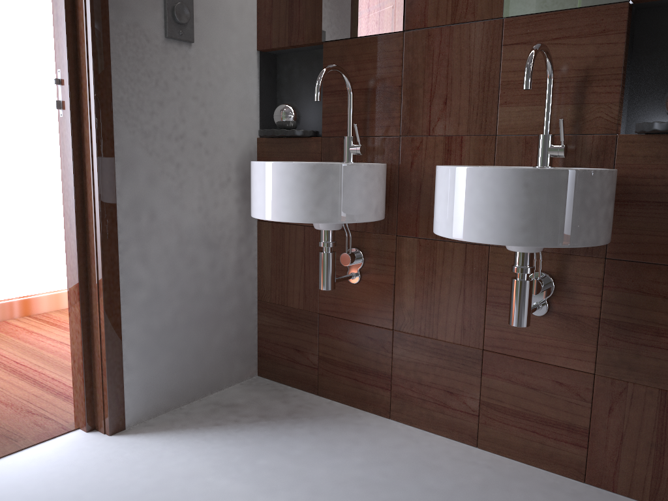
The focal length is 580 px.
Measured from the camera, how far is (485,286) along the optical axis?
1.72 meters

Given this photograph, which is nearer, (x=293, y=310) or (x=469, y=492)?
(x=469, y=492)

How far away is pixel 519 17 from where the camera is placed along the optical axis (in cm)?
157

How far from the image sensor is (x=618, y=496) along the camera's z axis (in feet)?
5.08

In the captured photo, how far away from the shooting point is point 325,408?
2.07m

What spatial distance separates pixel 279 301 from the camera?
223 centimetres

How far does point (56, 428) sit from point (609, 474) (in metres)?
1.67

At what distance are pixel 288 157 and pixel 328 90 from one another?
293 millimetres

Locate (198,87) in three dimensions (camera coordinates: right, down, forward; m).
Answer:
(-0.46, -0.55, 1.96)

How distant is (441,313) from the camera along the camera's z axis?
1815mm

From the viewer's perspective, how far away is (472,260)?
68.2 inches

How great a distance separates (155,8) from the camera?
70.7 inches

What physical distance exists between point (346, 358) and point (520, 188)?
105cm

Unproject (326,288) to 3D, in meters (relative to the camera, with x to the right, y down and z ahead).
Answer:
(-0.02, 0.12, 1.85)

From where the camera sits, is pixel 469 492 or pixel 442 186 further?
pixel 469 492

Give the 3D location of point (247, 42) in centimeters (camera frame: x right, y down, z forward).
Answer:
(-32, -76, 211)

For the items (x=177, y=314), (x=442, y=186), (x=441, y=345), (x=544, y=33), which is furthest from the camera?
(x=177, y=314)

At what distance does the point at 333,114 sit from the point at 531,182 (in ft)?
3.05

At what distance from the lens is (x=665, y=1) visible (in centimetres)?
142

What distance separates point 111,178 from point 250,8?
2.76ft

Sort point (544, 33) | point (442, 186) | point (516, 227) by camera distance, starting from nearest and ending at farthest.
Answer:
point (516, 227) < point (442, 186) < point (544, 33)

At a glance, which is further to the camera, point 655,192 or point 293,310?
point 293,310

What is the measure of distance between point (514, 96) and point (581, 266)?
500 mm
